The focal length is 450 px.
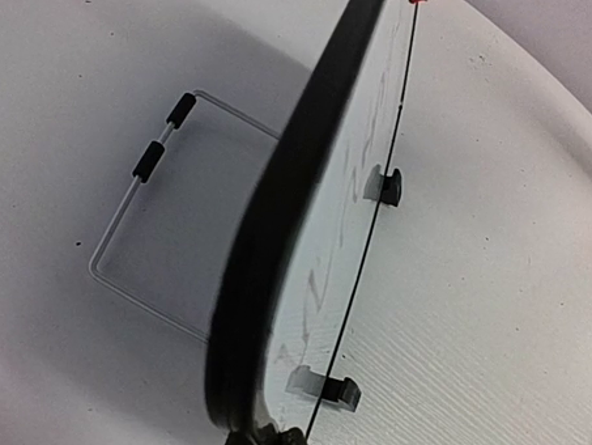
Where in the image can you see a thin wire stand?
[144,238]

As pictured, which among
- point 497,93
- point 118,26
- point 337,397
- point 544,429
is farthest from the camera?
point 497,93

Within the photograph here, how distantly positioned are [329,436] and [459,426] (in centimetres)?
9.7

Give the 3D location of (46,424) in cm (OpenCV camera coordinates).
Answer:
(-12.9, 10.7, 19.1)

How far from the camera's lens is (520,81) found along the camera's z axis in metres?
0.519

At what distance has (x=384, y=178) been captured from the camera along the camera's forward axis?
345mm

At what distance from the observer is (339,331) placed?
274 mm

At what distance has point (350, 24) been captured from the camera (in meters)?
0.071

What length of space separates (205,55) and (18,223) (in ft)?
0.667

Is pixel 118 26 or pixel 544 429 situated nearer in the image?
pixel 544 429

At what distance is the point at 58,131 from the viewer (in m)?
0.272

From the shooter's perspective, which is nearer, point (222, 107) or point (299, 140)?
point (299, 140)

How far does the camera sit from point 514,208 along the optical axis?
0.389 meters

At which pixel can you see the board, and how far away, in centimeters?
(294, 212), 5.0 centimeters

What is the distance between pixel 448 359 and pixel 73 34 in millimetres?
386

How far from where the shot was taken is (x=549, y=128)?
0.490 metres

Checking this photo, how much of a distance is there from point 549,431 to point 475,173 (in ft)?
0.776

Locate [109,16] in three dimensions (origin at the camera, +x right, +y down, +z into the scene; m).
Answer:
(-0.162, -0.181, 0.338)

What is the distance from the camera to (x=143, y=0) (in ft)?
1.180
